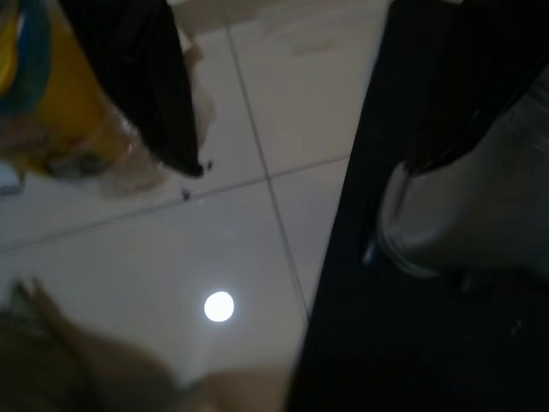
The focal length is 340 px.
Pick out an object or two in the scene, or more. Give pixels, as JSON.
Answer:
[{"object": "tiled floor", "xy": [231, 250]}]

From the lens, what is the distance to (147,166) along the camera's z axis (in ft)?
2.230

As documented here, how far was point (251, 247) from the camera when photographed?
65.3cm

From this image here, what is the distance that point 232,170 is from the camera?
2.232 ft

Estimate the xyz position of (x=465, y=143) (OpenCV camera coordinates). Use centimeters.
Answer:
(4.9, -1.7, 8.8)

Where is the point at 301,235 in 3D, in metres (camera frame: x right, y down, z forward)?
(0.049, 0.046, 0.649)

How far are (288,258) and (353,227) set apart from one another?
13.5cm

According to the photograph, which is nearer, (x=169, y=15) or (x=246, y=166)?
(x=169, y=15)

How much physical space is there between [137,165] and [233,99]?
23.5 cm

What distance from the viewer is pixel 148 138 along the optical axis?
0.283ft

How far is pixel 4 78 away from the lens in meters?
0.377

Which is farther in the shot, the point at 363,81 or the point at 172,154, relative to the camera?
the point at 363,81

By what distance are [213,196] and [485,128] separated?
618 mm

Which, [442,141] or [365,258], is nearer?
[442,141]

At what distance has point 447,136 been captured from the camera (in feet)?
0.306

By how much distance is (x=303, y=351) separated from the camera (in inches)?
24.22

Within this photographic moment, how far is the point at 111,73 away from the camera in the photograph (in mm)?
71

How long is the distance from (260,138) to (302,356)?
42.4 cm
